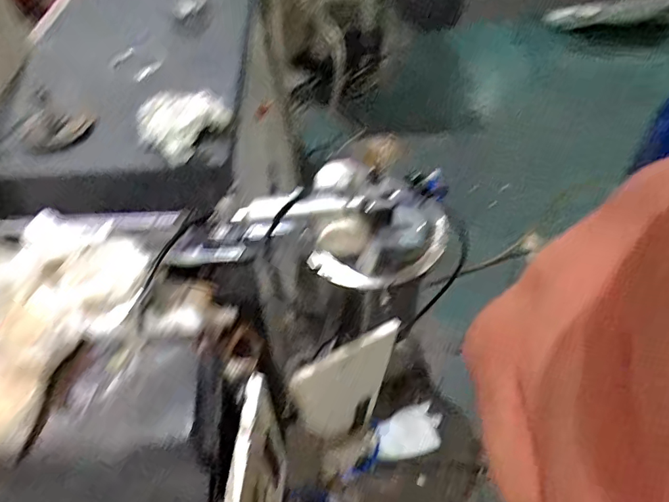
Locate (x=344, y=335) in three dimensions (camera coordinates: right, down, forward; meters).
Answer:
(0.030, 0.263, 1.541)

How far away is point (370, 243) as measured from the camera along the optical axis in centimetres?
71.9

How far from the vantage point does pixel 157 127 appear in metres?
0.680

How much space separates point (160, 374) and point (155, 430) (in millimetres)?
60

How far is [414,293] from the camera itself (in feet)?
3.887

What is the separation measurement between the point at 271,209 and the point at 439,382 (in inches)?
44.41

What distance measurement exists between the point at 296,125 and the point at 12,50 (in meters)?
1.031

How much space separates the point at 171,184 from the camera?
701 millimetres

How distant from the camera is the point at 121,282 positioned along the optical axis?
0.632 meters

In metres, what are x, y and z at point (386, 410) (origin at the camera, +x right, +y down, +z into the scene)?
(0.169, 0.522, 1.623)

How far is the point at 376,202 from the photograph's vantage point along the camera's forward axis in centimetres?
69.2

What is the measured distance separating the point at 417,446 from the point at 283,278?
24.87 inches

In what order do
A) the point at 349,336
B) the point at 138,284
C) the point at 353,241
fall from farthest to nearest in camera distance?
the point at 349,336 → the point at 353,241 → the point at 138,284

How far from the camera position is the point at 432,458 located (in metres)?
1.398

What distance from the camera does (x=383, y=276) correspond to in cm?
113.5

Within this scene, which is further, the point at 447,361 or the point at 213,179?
the point at 447,361

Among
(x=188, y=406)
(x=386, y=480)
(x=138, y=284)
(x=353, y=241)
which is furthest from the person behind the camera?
(x=386, y=480)

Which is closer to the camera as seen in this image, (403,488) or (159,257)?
(159,257)

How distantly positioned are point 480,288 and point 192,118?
101.8 cm

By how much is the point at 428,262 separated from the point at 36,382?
0.899 m

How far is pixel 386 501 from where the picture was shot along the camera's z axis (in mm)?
1318

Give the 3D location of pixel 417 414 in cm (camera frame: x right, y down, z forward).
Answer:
(25.3, 49.9, 150.6)
